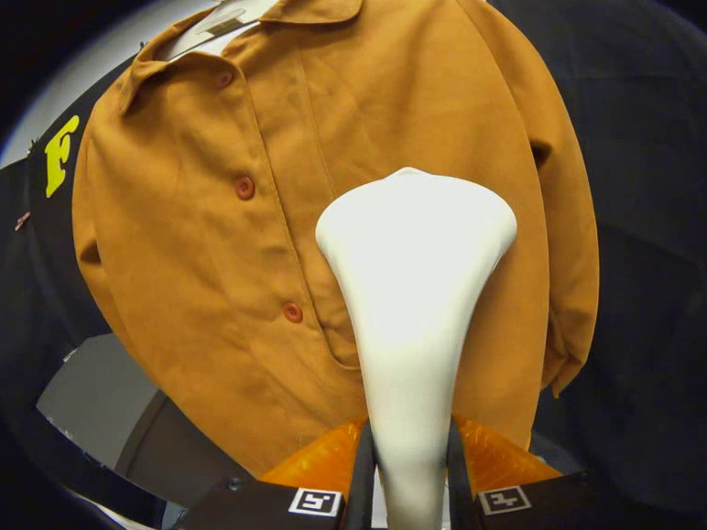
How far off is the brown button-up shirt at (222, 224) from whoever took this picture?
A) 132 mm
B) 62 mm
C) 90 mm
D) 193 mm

D

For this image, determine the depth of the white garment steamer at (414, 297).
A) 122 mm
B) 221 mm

A

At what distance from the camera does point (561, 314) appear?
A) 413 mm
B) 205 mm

B

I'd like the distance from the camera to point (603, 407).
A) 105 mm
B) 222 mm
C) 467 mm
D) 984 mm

C

